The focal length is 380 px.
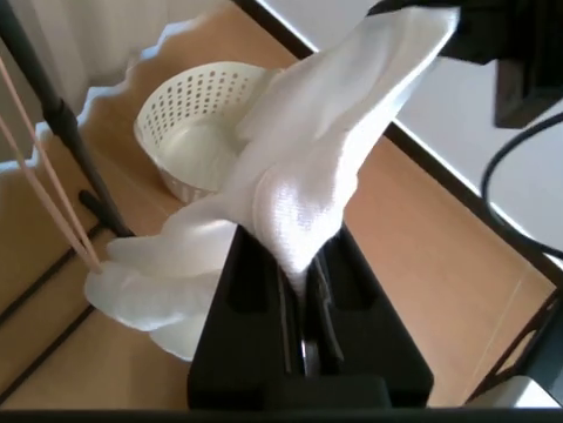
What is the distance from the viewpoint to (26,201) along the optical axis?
1.14m

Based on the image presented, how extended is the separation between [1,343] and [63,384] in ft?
0.69

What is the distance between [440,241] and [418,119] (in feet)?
1.51

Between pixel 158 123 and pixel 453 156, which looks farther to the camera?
pixel 453 156

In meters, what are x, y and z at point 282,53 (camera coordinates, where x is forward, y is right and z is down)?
(1.563, -0.001, -0.643)

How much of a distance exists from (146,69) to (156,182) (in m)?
0.44

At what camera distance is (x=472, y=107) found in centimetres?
127.2

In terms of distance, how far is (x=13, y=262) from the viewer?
1.09 m

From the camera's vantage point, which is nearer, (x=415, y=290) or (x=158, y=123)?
(x=158, y=123)

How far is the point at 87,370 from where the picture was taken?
3.523 ft

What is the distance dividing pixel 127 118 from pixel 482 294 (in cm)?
143.7

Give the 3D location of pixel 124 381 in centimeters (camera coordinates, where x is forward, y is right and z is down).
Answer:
(109.5, -46.0, 49.6)

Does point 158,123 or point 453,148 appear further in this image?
point 453,148

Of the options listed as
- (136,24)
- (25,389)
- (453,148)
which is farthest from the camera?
(453,148)

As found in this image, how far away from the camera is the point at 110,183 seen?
1228mm

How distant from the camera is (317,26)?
4.615 ft

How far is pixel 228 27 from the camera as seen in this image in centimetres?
152.4

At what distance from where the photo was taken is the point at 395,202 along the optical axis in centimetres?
147.7

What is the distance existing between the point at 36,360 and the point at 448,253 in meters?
1.41

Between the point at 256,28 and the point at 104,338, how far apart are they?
1282 millimetres

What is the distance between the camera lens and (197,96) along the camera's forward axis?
120.1cm

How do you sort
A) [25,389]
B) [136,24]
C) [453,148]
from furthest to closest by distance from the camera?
[453,148] > [136,24] > [25,389]

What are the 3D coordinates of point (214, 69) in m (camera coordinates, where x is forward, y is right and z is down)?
(1.115, -0.200, -0.416)
